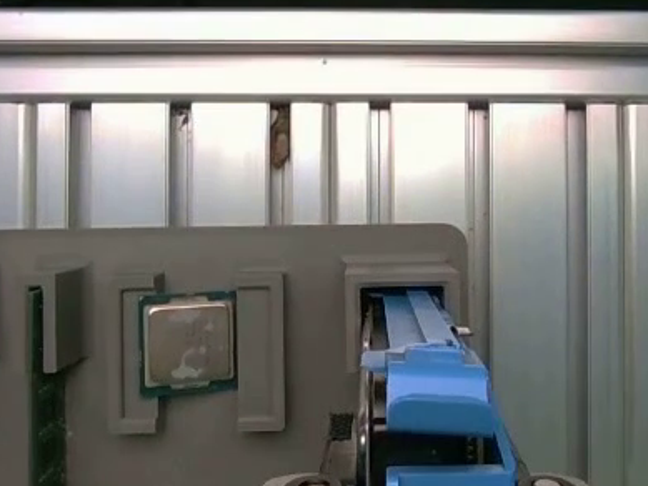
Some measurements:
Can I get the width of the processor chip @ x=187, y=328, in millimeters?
33 millimeters.
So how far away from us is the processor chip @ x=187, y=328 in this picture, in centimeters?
24.4 centimeters.
